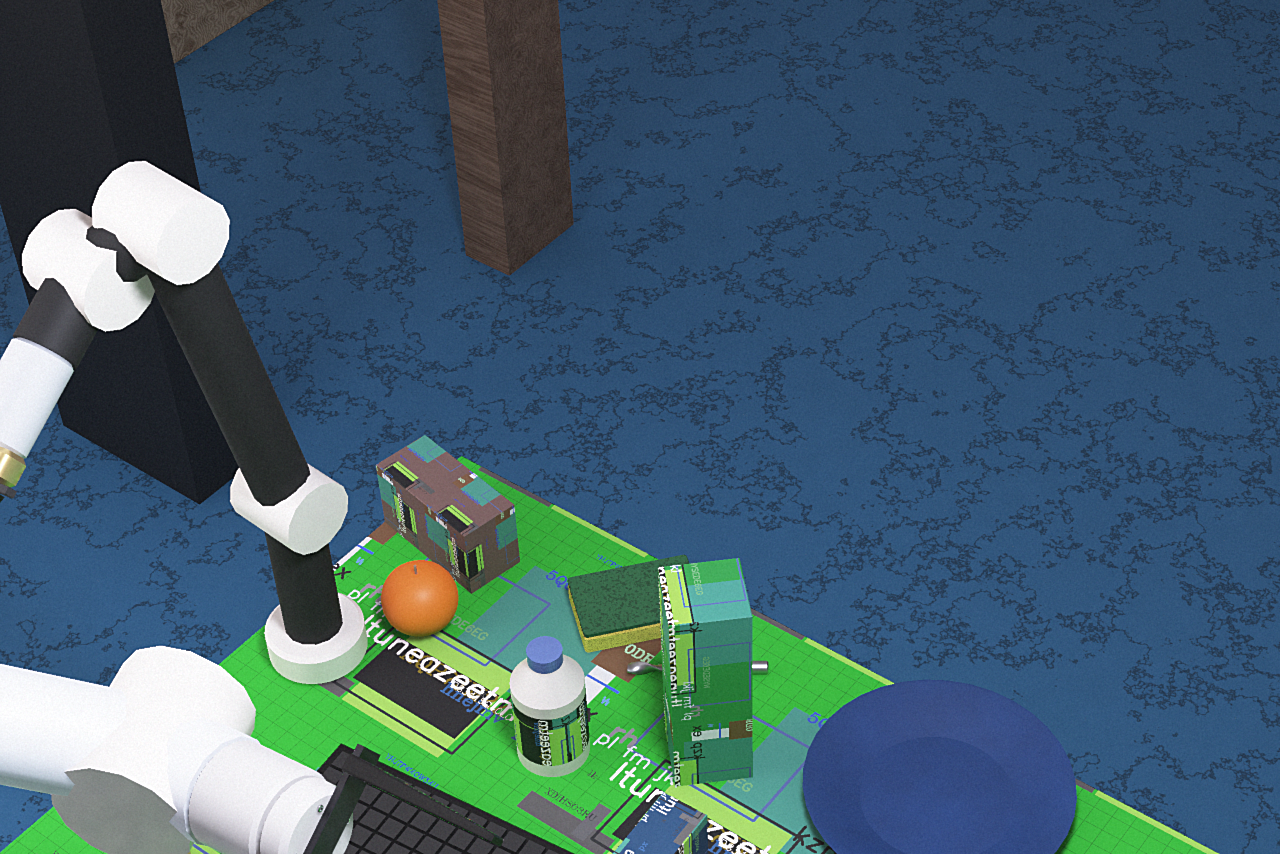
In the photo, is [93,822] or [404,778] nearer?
[93,822]

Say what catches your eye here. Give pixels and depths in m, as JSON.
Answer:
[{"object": "plate", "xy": [938, 774], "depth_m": 1.881}, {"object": "bottle", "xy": [550, 710], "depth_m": 1.840}]

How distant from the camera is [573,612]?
2.033 metres

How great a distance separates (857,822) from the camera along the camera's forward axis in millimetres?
1843

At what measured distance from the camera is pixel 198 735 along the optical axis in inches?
57.79

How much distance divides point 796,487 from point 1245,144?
1128 millimetres

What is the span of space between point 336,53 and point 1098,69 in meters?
1.368

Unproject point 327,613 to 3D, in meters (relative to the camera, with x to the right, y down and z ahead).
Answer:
(-0.274, 0.163, 1.956)

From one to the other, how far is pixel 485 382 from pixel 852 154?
32.10 inches

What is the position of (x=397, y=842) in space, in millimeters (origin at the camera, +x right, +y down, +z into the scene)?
(-199, 342, 1836)

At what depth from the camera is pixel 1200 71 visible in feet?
12.877

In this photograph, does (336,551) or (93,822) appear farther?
(336,551)

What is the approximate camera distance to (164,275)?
1602mm

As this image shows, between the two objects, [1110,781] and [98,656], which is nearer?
[1110,781]

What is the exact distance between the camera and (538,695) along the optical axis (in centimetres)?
183.8

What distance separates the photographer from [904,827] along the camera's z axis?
1.842m

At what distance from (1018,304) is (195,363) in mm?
1994

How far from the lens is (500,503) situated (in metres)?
2.035
